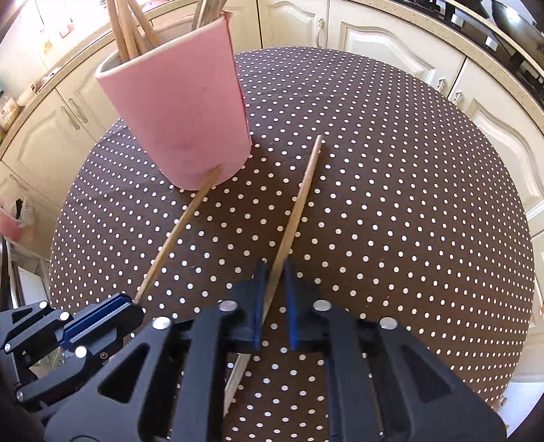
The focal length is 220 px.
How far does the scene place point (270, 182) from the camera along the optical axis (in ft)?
0.50

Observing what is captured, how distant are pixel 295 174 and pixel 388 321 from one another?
0.12 metres

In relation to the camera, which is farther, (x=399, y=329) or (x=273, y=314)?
(x=273, y=314)

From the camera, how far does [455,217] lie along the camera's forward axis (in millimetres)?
132

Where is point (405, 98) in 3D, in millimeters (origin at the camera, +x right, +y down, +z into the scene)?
(159, -143, 187)

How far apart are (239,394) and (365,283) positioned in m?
0.11

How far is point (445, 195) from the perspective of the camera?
5.46 inches

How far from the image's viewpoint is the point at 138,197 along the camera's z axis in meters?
0.16

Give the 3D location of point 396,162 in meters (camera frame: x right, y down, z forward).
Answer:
(0.104, -0.048, 0.153)

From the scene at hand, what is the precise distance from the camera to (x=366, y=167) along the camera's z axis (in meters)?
0.15

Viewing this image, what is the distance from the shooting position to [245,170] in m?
0.16

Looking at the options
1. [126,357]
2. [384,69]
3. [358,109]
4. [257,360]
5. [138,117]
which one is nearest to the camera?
[126,357]

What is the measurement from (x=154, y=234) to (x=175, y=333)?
0.320 feet

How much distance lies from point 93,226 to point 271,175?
17.3 centimetres

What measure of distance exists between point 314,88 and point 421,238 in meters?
0.18

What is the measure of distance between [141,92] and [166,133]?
0.03m

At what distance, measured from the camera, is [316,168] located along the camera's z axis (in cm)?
15.5

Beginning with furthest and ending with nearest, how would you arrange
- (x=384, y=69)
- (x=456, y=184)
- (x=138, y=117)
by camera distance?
(x=384, y=69) > (x=456, y=184) > (x=138, y=117)

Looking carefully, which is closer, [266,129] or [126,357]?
[126,357]

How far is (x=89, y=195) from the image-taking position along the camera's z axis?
0.17 metres

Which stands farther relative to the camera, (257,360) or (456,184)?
(456,184)

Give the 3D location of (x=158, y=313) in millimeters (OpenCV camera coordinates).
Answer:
(-77, 64, 122)

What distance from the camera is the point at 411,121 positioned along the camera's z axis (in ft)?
0.56
